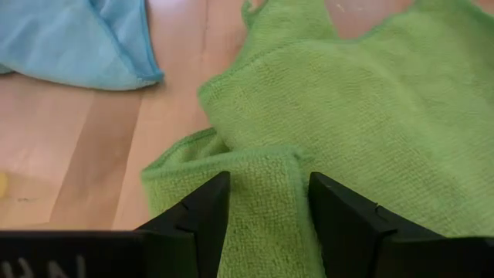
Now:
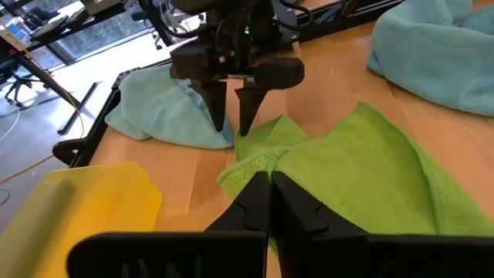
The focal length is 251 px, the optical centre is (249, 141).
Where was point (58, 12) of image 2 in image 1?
out of view
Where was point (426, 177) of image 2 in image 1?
out of view
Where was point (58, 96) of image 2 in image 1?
out of view
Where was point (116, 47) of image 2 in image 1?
out of view
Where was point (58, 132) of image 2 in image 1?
out of view
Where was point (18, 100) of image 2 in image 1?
out of view
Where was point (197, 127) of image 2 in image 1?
[92, 51]
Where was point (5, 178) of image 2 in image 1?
out of view
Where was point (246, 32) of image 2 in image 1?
moved
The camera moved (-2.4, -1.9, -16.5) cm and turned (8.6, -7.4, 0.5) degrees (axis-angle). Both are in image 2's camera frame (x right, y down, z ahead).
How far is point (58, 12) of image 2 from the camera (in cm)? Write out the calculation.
Same point in image 1: out of view, so can't triangulate
Depth ≈ 197.5 cm
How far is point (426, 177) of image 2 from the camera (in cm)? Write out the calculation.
Same point in image 1: out of view, so can't triangulate
Depth ≈ 23.5 cm
